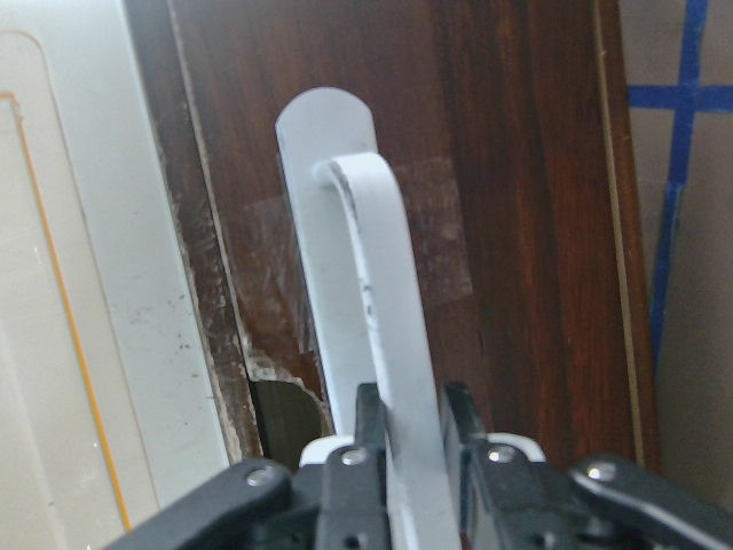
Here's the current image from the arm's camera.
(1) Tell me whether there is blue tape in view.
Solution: Yes, there are strips of blue tape at the right side.
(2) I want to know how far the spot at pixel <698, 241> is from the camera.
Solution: 229 mm.
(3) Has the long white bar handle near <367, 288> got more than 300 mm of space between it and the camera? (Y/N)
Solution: N.
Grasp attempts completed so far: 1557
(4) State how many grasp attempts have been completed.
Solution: 1557 grasp attempts
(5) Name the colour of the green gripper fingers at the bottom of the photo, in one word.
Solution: Black
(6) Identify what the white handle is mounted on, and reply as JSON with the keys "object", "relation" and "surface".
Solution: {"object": "white handle", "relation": "on", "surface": "brown wooden door or panel"}
